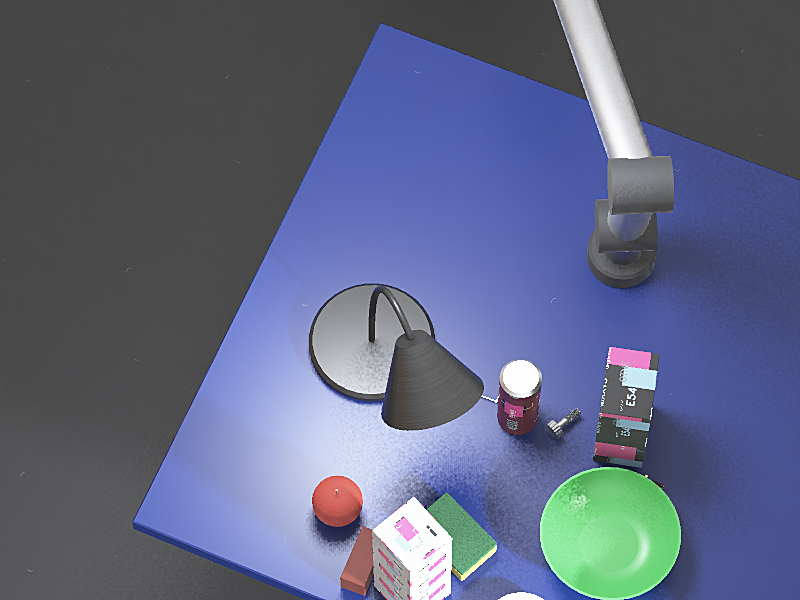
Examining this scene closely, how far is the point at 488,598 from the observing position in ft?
12.365

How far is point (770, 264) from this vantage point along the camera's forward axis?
3.957 metres

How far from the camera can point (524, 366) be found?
3753 mm

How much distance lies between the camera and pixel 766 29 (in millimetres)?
4806

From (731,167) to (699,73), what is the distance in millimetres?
780

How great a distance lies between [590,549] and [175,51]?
1369 millimetres

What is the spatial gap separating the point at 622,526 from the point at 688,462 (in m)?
0.124

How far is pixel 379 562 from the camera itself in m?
3.667

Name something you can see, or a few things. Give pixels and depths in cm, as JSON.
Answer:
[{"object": "box", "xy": [412, 555], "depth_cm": 357.5}, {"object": "bolt", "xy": [561, 424], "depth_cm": 384.7}]

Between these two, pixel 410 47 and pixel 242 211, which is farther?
pixel 242 211

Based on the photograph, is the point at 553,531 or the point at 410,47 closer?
the point at 553,531

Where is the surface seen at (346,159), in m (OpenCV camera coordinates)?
(-0.072, -0.189, 4.024)

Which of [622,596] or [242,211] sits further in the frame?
[242,211]

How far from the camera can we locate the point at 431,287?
394.6 cm

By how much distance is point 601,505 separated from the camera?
381.2cm

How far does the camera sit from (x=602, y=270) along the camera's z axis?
3.918 meters

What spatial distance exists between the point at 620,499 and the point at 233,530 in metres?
0.493

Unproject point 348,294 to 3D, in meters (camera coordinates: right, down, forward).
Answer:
(-0.067, -0.007, 3.923)
